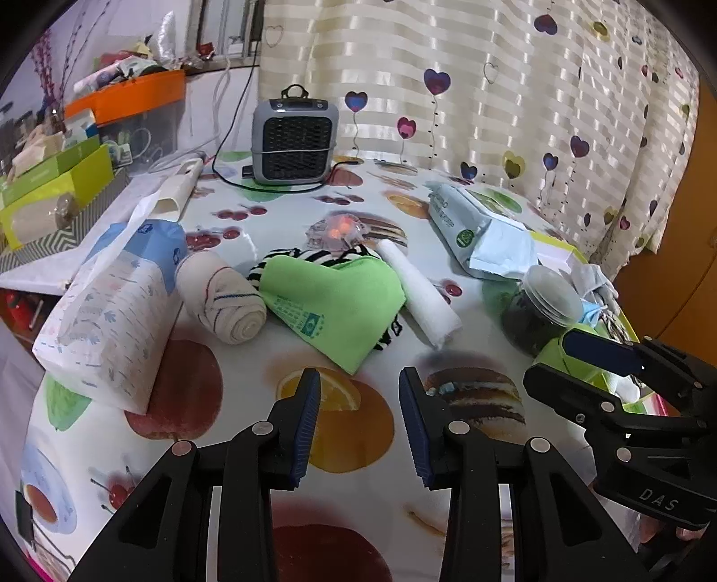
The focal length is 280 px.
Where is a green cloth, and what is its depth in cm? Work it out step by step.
Location: (334, 298)
Edge pixels: (283, 255), (384, 331)
Size in pixels = √((384 - 283)² + (331 - 255)²) = 126 px
True size ≈ 9.3 cm
Distance from the camera = focal length · true size / size in pixels = 280 · 9.3 / 126 = 20.7 cm
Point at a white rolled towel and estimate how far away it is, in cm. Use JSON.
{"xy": [419, 293], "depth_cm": 20.8}
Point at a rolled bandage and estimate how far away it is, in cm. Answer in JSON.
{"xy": [222, 298], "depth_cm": 16.1}
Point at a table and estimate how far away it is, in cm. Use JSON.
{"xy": [246, 395], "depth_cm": 16.4}
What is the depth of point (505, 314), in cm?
24.6
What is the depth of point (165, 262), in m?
0.163
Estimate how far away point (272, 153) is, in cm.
32.3
